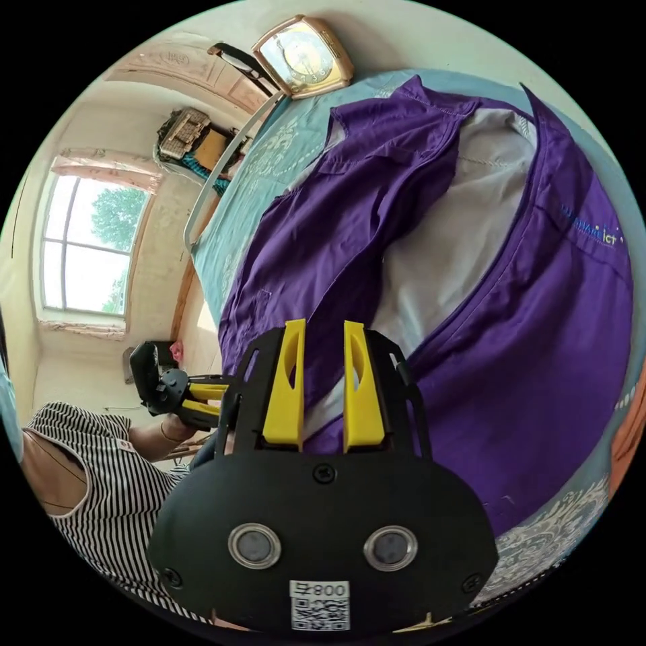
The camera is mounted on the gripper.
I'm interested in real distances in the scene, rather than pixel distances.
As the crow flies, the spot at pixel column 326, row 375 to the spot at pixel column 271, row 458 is 218 millimetres.
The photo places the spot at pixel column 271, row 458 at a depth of 47 millimetres.
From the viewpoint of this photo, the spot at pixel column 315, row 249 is 304 millimetres away.
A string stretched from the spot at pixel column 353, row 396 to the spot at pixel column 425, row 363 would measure 154 millimetres.
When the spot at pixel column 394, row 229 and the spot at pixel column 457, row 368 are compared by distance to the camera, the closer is the spot at pixel column 457, row 368.
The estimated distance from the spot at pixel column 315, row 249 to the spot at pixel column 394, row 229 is 138 millimetres.
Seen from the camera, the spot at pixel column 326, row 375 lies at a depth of 263 millimetres.
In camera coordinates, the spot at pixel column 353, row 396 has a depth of 74 millimetres.
